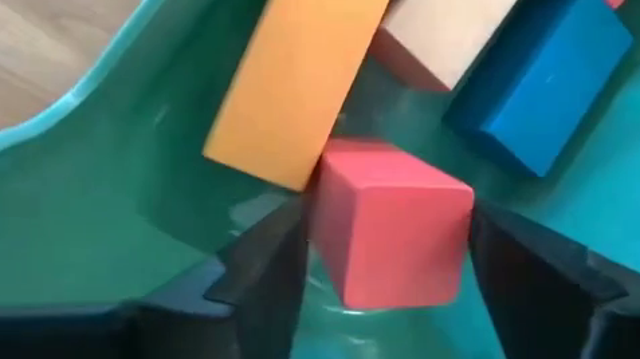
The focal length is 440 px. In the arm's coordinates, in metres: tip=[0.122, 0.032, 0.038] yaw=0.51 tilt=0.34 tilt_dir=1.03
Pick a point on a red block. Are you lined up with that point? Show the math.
Red block: pixel (392, 227)
Where the gripper would land: (393, 214)
Error right in the picture ~ -0.004 m
Error up in the picture ~ 0.001 m
Picture right, in the arm's axes = (cos(yaw), sin(yaw)) = (cos(0.51), sin(0.51)) = (0.873, 0.488)
Picture up, in the arm's axes = (-sin(yaw), cos(yaw)) = (-0.488, 0.873)
Move = error right * picture right + error up * picture up = -0.004 * (0.873, 0.488) + 0.001 * (-0.488, 0.873) = (-0.004, -0.001) m
New position = tip + move = (0.122, 0.032) + (-0.004, -0.001) = (0.118, 0.031) m
Distance to move = sqrt((-0.004)**2 + (-0.001)**2) = 0.004 m
Lined up (within 0.02 m)? 0.004 < 0.02, so yes
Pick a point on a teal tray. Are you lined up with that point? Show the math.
Teal tray: pixel (90, 178)
Where the gripper would land: (393, 214)
Error right in the picture ~ -0.075 m
Error up in the picture ~ 0.004 m
Picture right, in the arm's axes = (cos(yaw), sin(yaw)) = (cos(0.51), sin(0.51)) = (0.873, 0.488)
Picture up, in the arm's axes = (-sin(yaw), cos(yaw)) = (-0.488, 0.873)
Move = error right * picture right + error up * picture up = -0.075 * (0.873, 0.488) + 0.004 * (-0.488, 0.873) = (-0.067, -0.033) m
New position = tip + move = (0.122, 0.032) + (-0.067, -0.033) = (0.055, -0.001) m
Distance to move = sqrt((-0.067)**2 + (-0.033)**2) = 0.075 m
Lined up (within 0.02 m)? 0.075 >= 0.02, so no
